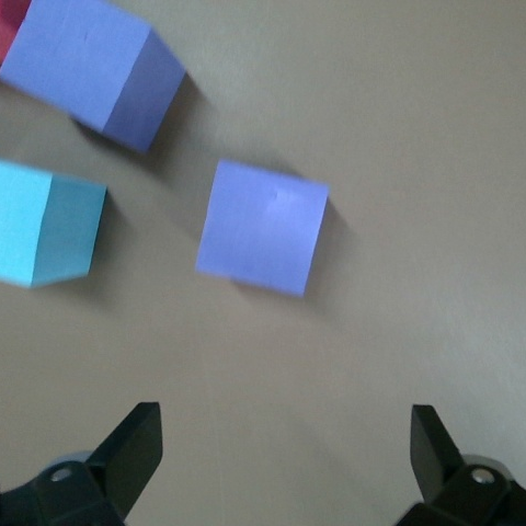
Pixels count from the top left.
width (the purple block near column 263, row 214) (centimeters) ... 5.9
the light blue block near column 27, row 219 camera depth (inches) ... 8.7
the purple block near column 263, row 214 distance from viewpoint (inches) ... 8.8
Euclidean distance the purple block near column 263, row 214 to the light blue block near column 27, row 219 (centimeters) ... 12.4
